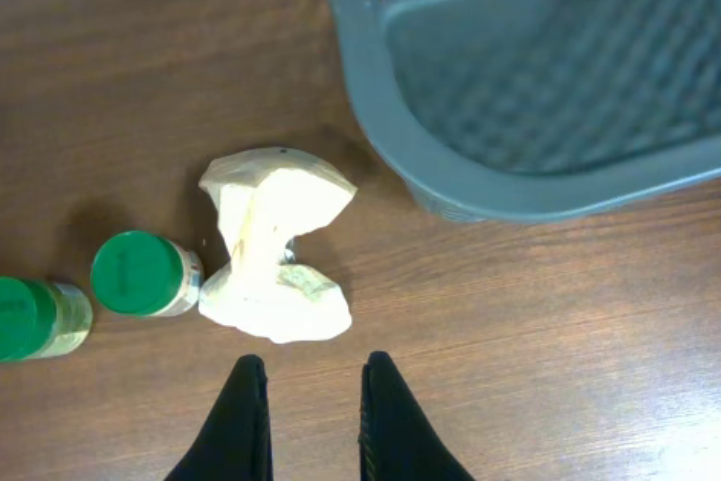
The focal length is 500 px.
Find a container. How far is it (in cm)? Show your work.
Pixel: (26, 318)
Endpoints: (25, 280), (25, 359)
Span in the image = 359 - 280 = 79 px
Physical span ≈ 6.2 cm
Distance from the camera = focal length * physical span / span in the image = 500 * 6.2 / 79 = 39.2 cm
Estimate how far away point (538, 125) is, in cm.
45.2
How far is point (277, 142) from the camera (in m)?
0.490
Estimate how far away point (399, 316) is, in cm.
44.4
